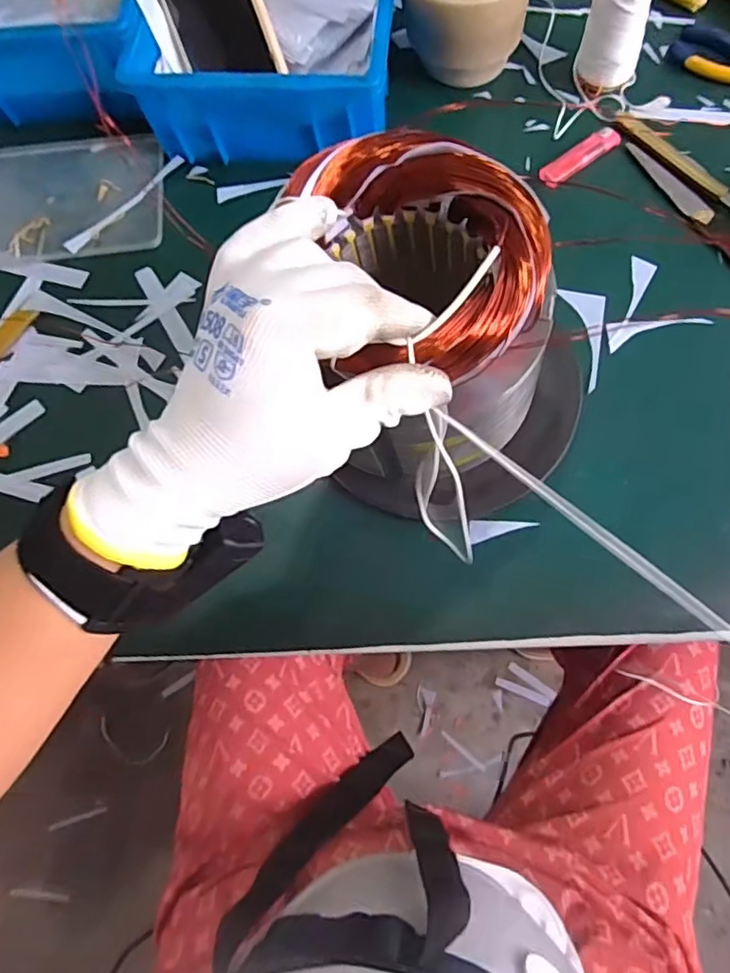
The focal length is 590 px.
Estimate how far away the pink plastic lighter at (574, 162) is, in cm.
50.6
